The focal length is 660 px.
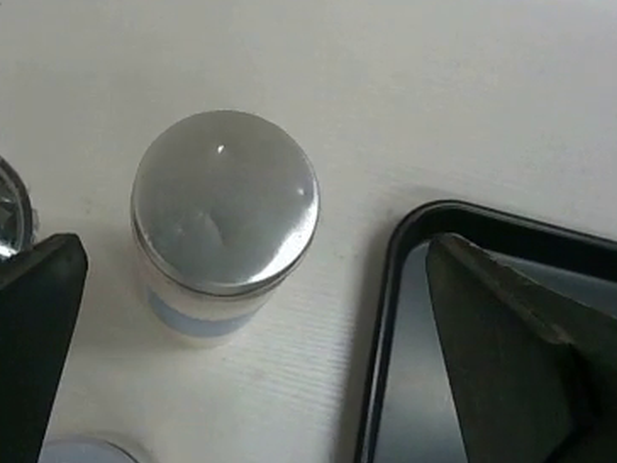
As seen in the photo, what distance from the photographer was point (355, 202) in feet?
1.218

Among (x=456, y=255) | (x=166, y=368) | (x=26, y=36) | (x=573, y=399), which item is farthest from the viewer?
(x=26, y=36)

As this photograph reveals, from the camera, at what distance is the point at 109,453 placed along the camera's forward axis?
225 mm

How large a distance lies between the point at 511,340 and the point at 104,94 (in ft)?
1.015

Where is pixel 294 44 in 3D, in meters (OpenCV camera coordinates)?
(-0.009, -0.112, 0.391)

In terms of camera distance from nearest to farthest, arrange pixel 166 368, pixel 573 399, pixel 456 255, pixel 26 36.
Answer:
pixel 573 399 → pixel 456 255 → pixel 166 368 → pixel 26 36

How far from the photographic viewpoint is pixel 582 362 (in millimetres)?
79

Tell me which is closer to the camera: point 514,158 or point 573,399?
point 573,399

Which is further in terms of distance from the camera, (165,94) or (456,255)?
(165,94)

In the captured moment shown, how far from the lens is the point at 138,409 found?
0.319 metres

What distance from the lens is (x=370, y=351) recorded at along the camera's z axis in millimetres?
329

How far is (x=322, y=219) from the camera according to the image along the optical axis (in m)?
0.365

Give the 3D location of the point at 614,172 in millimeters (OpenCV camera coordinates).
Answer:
(188, -37, 412)

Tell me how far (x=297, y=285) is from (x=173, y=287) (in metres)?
0.152

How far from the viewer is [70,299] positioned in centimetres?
14.4

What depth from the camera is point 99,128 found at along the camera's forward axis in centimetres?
35.2

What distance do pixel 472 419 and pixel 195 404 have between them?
0.741 feet

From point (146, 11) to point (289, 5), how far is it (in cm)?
8.7

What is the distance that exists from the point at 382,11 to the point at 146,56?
151 millimetres

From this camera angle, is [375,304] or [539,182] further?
[539,182]

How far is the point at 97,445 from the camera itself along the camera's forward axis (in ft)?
0.741

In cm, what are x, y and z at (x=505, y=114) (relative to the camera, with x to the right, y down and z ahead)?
(12.1, -7.2, 40.8)

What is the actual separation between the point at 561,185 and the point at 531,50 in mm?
93
